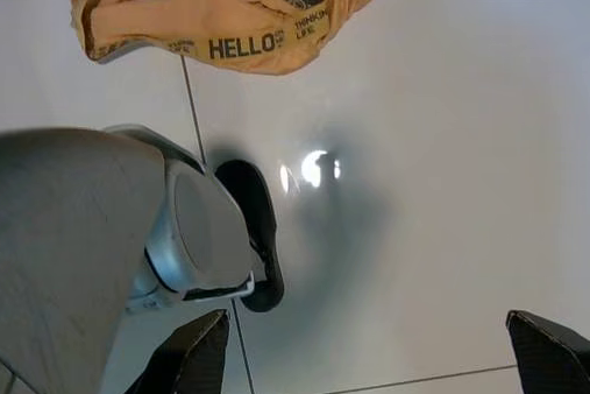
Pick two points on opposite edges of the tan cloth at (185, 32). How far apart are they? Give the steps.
Real size ~ 29.7 cm
Edge pixels: (77, 32), (335, 32)
Apparent size = 335 - 77 = 258 px
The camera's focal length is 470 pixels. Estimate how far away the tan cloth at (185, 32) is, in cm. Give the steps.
Depth = focal length * real size / apparent size = 470 * 29.7 / 258 = 54.1 cm
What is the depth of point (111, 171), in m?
0.174
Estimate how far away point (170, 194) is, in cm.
23.3
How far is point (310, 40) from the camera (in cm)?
54.8
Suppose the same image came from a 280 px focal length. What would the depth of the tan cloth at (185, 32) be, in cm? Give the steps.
Depth = focal length * real size / apparent size = 280 * 29.7 / 258 = 32.2 cm
